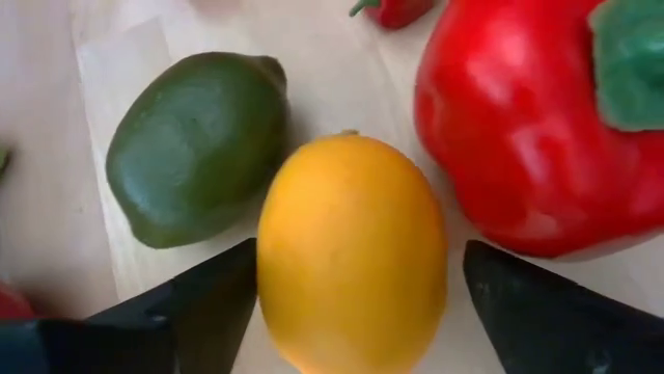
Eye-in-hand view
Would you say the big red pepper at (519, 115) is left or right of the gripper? Going by the photo, right.
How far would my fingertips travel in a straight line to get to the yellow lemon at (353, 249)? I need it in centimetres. approx 3.0 centimetres
